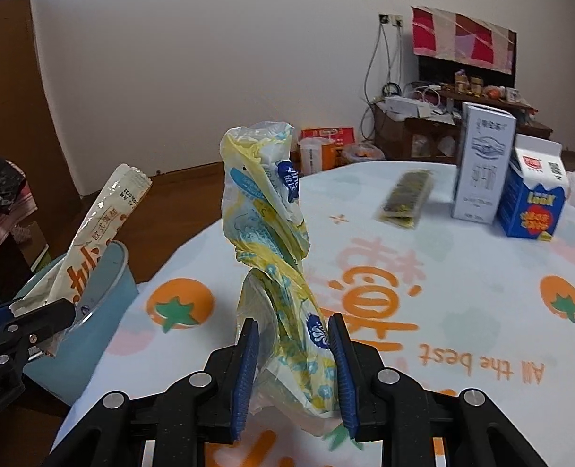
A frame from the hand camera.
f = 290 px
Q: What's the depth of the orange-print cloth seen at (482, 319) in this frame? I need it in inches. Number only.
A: 7.1
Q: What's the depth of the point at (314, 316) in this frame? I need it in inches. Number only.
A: 4.1
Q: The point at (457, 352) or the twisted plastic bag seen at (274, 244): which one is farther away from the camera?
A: point at (457, 352)
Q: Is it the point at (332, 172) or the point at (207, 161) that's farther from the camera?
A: point at (207, 161)
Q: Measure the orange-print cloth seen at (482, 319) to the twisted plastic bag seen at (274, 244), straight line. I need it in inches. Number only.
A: 6.9
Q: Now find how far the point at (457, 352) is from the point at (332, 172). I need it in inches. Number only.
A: 11.5
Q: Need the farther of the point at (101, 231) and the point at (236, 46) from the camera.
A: point at (236, 46)
